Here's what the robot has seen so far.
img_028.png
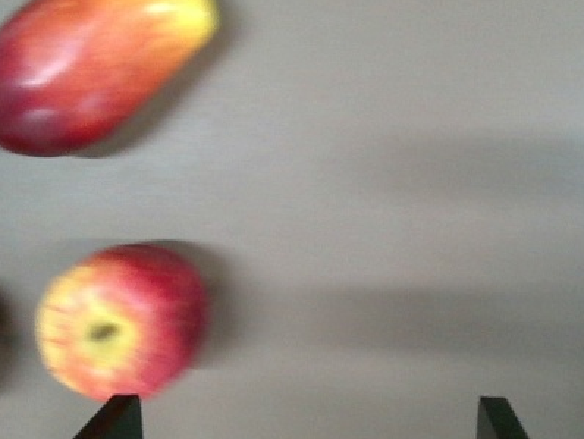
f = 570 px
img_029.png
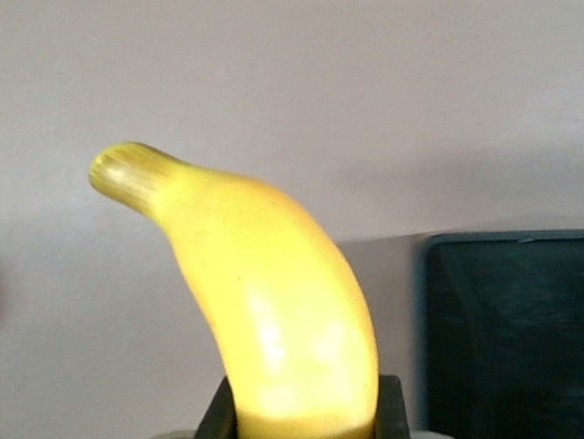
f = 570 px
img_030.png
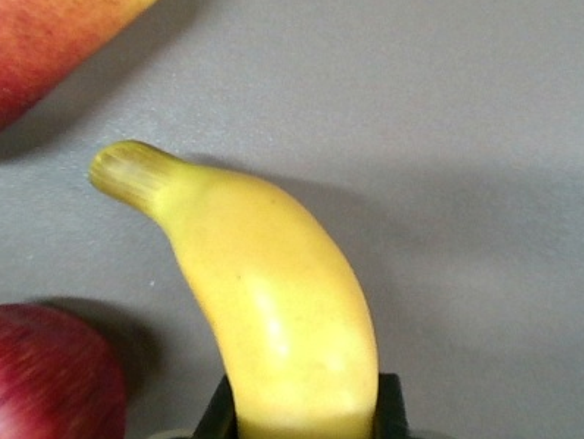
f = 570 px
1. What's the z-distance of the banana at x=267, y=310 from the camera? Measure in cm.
13.2 cm
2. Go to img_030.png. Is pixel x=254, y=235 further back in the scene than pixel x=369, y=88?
No
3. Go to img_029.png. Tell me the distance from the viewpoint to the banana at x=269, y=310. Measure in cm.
13.1 cm
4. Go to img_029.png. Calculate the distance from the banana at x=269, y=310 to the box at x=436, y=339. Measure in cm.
27.3 cm
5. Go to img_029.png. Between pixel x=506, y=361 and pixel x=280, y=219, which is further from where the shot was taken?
Pixel x=506, y=361
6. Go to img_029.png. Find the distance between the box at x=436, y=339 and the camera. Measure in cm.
37.7 cm
